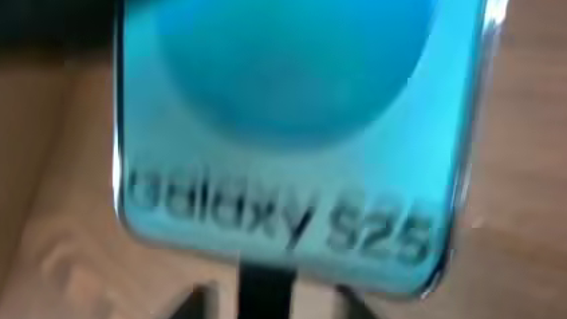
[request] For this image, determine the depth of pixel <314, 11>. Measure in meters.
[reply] 0.073 meters
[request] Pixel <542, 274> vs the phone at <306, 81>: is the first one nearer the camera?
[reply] no
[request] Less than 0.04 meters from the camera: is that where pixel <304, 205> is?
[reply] no
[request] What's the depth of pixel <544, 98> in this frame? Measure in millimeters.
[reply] 322 millimeters
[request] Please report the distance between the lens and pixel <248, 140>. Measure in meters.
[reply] 0.080 meters
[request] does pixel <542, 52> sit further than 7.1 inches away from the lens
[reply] yes
